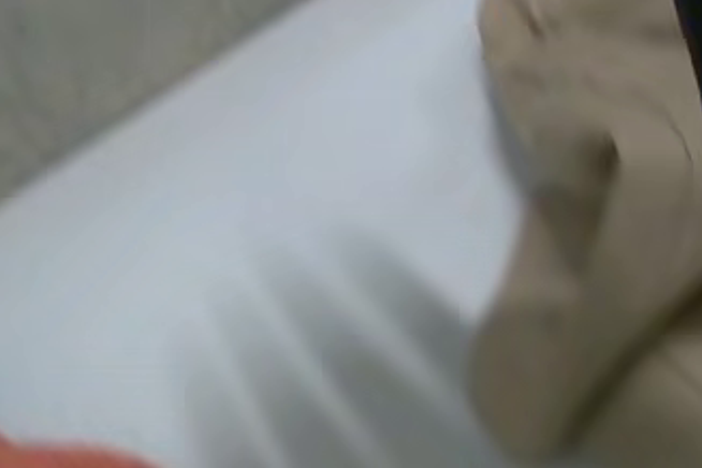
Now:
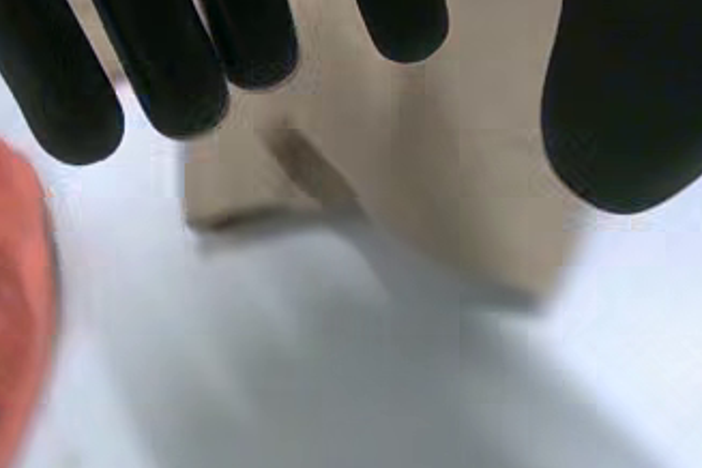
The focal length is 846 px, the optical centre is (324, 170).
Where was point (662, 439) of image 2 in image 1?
out of view
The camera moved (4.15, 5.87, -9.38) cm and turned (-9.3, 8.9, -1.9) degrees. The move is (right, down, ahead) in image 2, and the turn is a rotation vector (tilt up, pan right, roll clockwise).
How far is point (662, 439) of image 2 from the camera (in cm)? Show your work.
Same point in image 1: out of view, so can't triangulate
Depth ~ 17.4 cm
